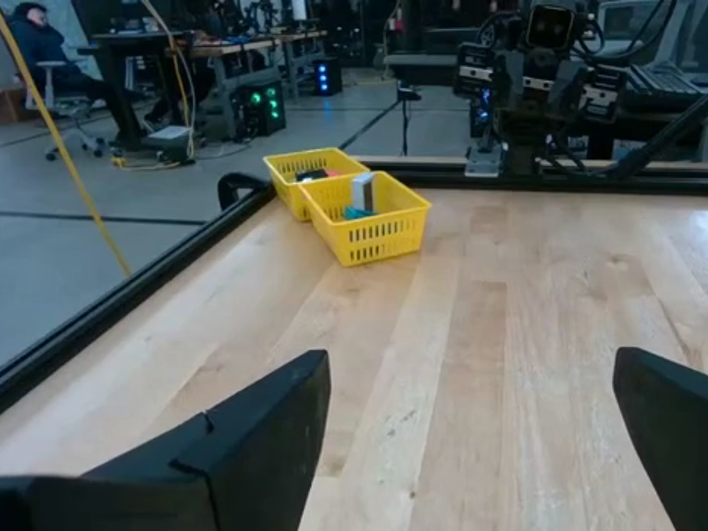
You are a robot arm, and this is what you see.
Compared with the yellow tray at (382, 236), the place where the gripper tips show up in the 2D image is lower.
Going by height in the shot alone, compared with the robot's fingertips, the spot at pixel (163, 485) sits lower.
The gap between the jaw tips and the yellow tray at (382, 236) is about 16.6 inches.
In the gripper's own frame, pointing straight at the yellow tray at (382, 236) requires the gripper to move down.
